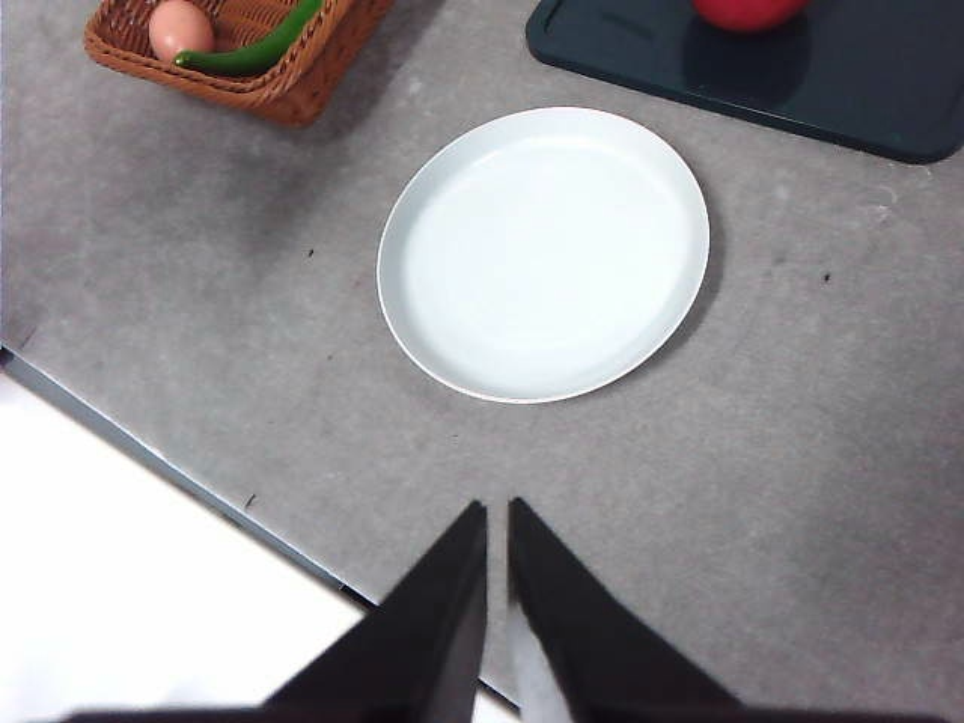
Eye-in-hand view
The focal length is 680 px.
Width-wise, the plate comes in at 18.6 centimeters.
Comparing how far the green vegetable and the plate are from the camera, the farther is the green vegetable.
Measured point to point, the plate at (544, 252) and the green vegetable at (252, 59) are 23.9 centimeters apart.
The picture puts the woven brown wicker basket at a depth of 43.4 centimeters.
